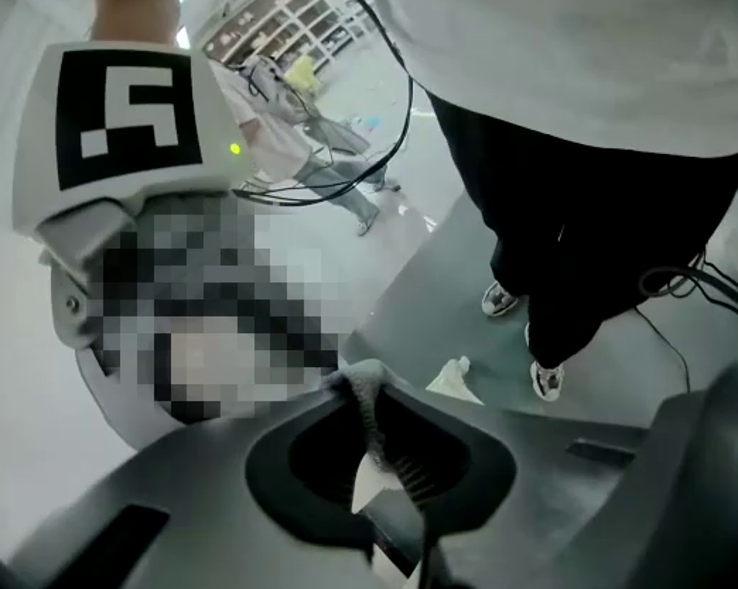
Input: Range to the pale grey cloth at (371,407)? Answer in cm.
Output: 9.9
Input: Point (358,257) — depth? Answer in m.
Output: 1.939
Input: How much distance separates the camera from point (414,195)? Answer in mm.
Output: 1694
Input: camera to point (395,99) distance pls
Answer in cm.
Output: 219.9
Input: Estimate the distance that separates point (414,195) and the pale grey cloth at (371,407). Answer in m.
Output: 1.876
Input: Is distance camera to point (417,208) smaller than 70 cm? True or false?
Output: false
